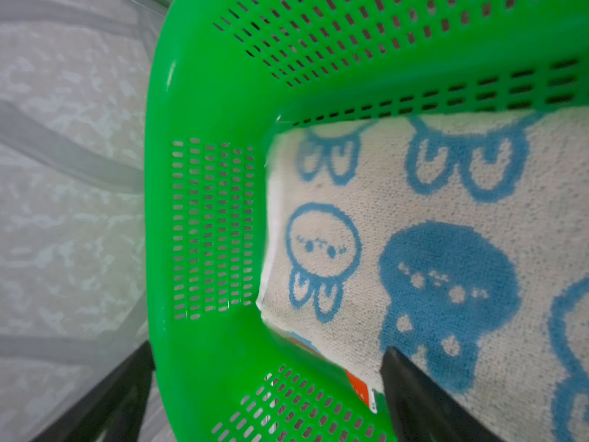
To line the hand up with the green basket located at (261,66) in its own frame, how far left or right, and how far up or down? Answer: Left 0.1 centimeters; up 9.9 centimeters
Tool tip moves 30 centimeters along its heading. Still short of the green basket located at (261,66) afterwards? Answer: Nope
